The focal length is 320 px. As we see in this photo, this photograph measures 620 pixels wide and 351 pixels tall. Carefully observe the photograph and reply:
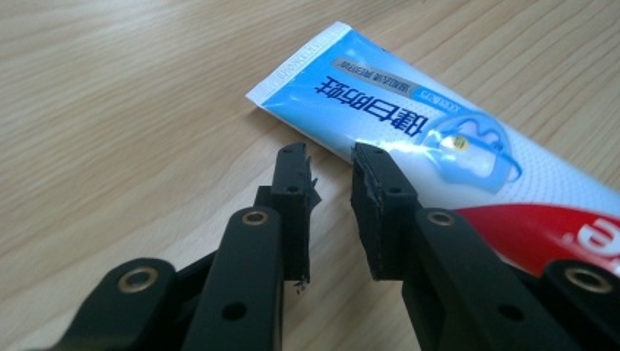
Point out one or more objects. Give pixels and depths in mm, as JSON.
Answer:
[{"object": "tube", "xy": [410, 132], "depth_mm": 97}]

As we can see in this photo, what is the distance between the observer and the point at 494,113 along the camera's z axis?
0.14m

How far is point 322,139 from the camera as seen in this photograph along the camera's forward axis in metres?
0.11

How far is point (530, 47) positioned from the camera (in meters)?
0.15

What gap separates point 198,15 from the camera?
14.2 cm

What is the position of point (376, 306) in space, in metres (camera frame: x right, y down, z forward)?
(0.022, 0.043, 0.104)

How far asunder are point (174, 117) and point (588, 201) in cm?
13.8

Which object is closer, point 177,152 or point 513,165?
point 513,165

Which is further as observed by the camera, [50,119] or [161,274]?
[50,119]

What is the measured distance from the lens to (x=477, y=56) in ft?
0.49

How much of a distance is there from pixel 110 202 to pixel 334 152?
0.08 m

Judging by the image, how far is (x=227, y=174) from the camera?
4.54 inches

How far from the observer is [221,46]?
0.14m

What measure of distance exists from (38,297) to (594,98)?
0.761 feet

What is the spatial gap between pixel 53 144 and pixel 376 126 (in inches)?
4.49

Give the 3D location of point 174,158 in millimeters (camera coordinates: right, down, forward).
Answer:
(-49, -6, 116)

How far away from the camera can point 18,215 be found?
103 millimetres
